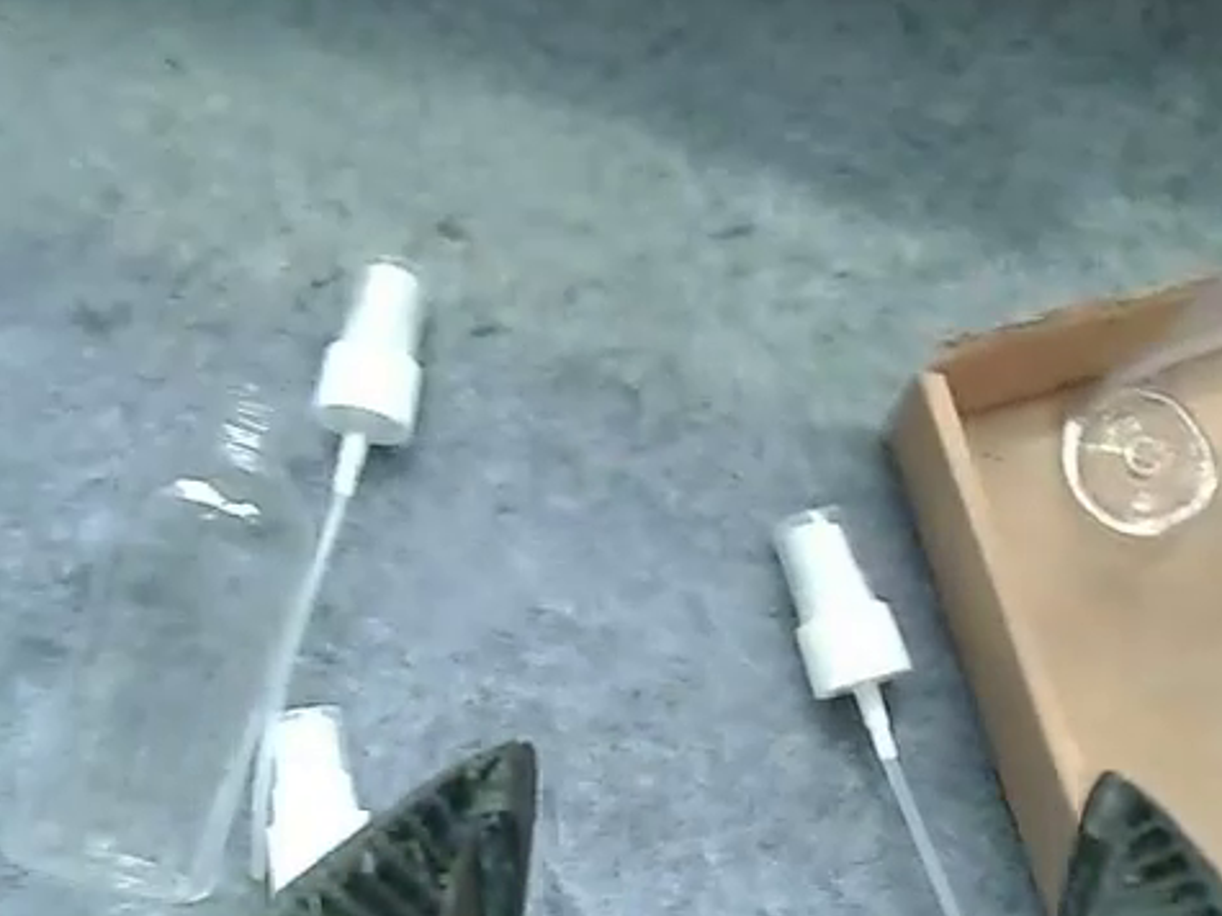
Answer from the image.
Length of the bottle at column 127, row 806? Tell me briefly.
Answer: It measures roughly 119 mm.
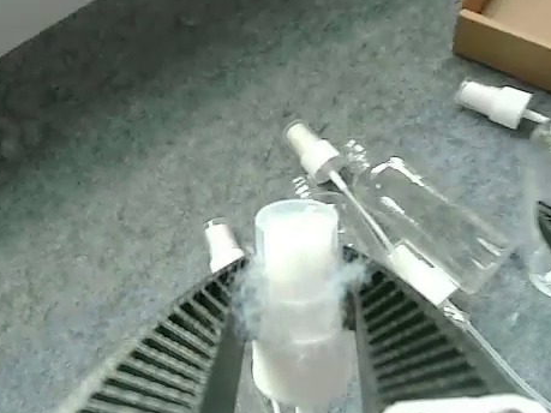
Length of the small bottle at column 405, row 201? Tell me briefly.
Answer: It measures roughly 115 mm.
